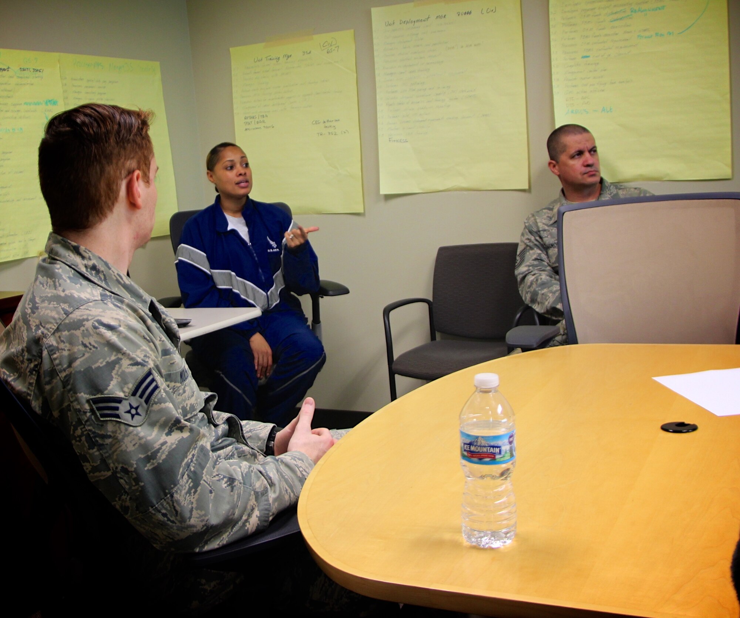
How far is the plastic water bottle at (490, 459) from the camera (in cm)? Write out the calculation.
Endpoints: (485, 372), (489, 547)
Actual span ≈ 22.8 cm
Span in pixels = √((489 − 485)² + (547 − 372)²) = 175 px
Focal length ≈ 640 px
Distance = focal length × actual span / span in pixels = 640 × 22.8 / 175 = 83.4 cm
